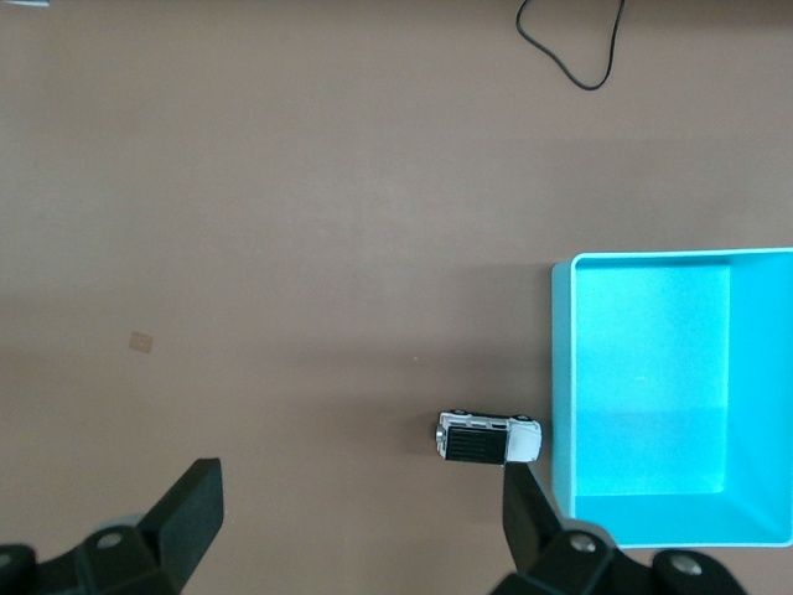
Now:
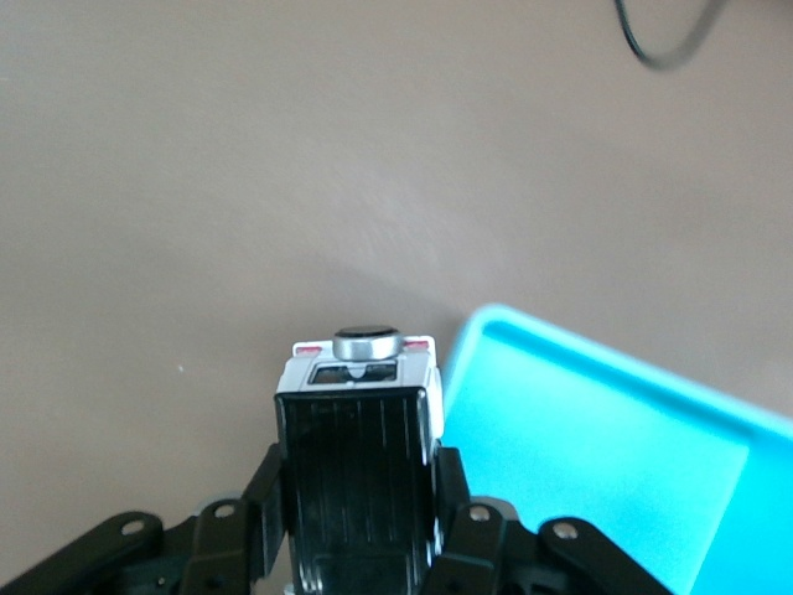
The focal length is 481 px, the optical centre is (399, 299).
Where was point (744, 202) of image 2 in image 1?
[674, 141]
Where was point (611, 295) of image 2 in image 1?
[624, 222]
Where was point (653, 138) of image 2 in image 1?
[611, 129]
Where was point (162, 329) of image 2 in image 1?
[398, 344]
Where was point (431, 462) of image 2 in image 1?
on the gripper
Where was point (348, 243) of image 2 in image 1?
[475, 256]
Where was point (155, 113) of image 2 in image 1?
[344, 234]
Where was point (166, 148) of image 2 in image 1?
[358, 249]
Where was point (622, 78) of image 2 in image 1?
[581, 105]
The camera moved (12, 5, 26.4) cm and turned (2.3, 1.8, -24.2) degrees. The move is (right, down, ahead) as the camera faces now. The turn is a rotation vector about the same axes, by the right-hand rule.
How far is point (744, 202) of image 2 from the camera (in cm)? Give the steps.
Match in image 1: (674, 141)
Lens distortion: small
With the camera's turn undone = (674, 141) rotated by (-2.3, -1.8, 24.2) degrees = (688, 284)
Disparity in y = 284 - 202 = 82 px
Pixels from centre = 284 - 299 = -15 px
Depth = (focal length * move down - pixels from centre * move ahead) / disparity = (481 * 5 - (-15) * 26.4) / 82 = (2405 - (-396)) / 82 = 2801 / 82 = 34.2 cm
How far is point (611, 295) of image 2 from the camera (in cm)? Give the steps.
Match in image 1: (624, 222)
Lens distortion: small
With the camera's turn undone = (624, 222) rotated by (-2.3, -1.8, 24.2) degrees = (613, 336)
Disparity in y = 336 - 295 = 41 px
Pixels from centre = 336 - 299 = 37 px
Depth = (focal length * move down - pixels from centre * move ahead) / disparity = (481 * 5 - 37 * 26.4) / 41 = (2405 - 976.8) / 41 = 1428.2 / 41 = 34.8 cm
